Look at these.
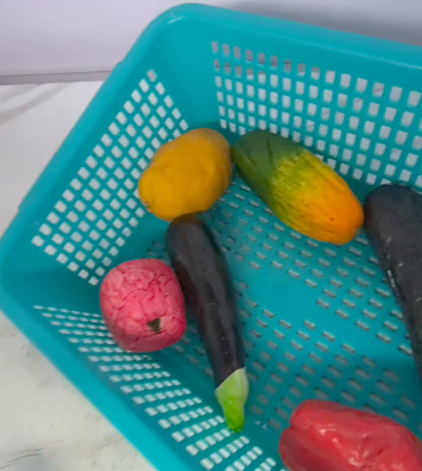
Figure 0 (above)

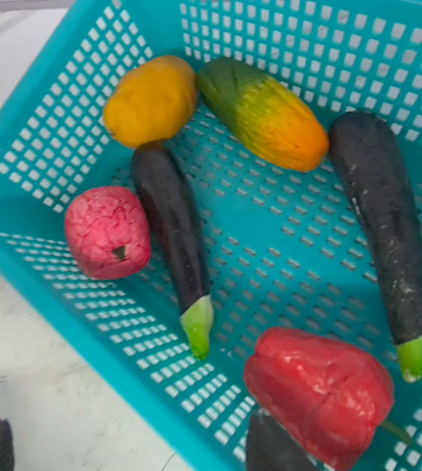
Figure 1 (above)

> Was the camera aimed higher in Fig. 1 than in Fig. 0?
no
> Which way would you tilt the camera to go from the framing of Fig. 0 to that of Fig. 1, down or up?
down
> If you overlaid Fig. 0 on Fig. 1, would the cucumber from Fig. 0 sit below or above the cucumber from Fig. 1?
below
